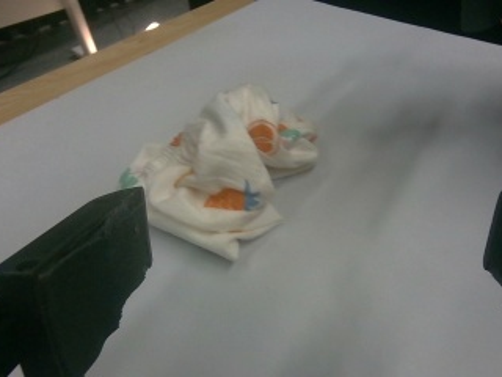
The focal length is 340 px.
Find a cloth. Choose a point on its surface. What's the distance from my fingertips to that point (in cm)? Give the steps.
Where the fingertips would meet: at (314, 211), depth ≈ 11.4 cm
Cloth: at (203, 175), depth ≈ 21.8 cm
Ahead = object depth - fingertip depth = 21.8 - 11.4 = 10.4 cm
Right of the fingertips ≈ -6.2 cm
Down from the fingertips ≈ -1.6 cm
Total distance = √(ahead² + right² + down²) = √(10.4² + (-6.2)² + (-1.6)²) = 12.2 cm
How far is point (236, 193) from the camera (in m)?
0.223
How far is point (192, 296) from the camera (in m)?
0.205
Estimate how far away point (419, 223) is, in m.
0.247
